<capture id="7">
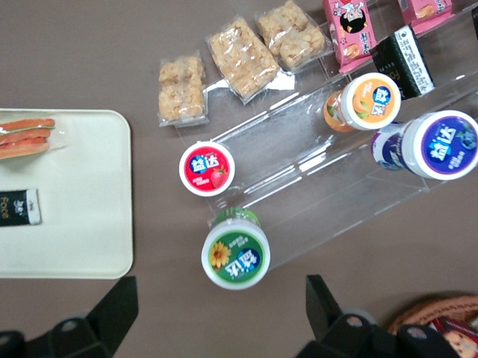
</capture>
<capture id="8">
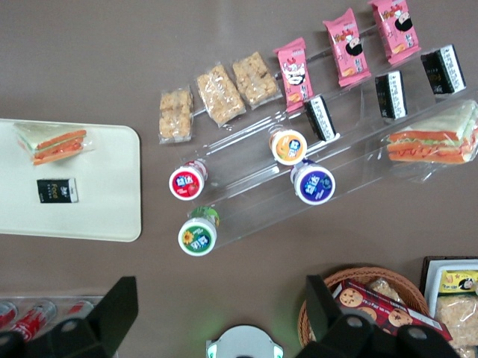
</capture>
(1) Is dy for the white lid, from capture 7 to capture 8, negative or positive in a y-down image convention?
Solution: Positive.
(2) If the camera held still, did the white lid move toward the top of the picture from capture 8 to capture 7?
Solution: Yes.
